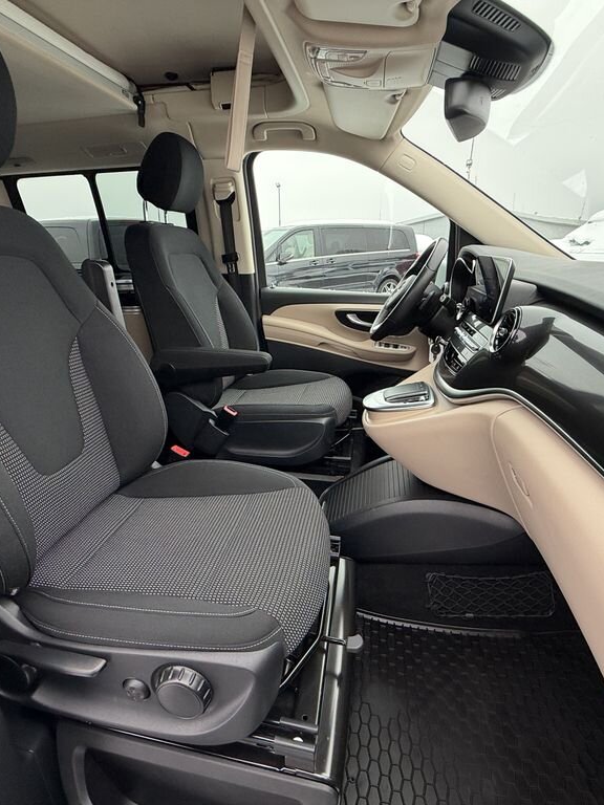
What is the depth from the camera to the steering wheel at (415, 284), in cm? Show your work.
Edges: (446, 240), (372, 340)
True size across the view ≈ 41.1 cm
Size in pixels = √((446 - 372)² + (340 - 240)²) = 124 px
Focal length ≈ 430 px
Depth = focal length × true size / size in pixels = 430 × 41.1 / 124 = 142.5 cm
